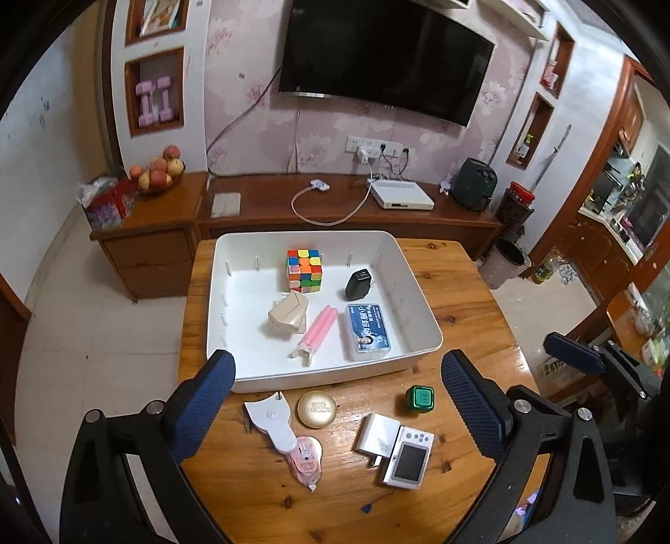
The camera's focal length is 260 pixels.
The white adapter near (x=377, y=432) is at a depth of 28.8cm.
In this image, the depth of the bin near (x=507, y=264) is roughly 132.1cm.
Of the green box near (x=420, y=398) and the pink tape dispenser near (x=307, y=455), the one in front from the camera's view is the pink tape dispenser.
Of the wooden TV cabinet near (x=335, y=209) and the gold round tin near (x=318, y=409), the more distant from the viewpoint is the wooden TV cabinet.
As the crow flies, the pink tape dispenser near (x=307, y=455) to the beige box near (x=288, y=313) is 19.6cm.
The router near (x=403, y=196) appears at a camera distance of 123.4cm.
